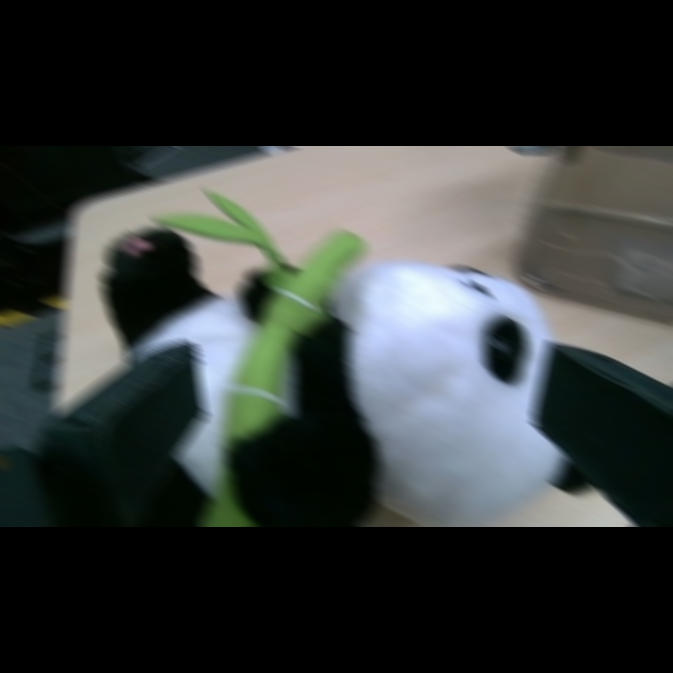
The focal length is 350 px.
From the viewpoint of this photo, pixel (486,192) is 355 mm away.
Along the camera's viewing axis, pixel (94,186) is 1398 mm out.
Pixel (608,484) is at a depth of 68 mm.
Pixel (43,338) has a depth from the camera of 1077 mm.
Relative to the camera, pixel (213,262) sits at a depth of 321 mm.
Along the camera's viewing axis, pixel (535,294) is 278 mm out.
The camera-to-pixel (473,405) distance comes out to 131 mm.
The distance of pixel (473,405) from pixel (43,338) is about 1360 mm.
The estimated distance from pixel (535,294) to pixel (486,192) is 138 mm.
